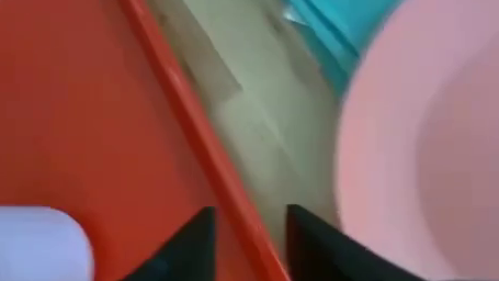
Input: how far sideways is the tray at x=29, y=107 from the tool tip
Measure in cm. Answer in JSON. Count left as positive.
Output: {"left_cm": 17}
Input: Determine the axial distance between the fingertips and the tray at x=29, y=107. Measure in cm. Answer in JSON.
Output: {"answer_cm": 20}
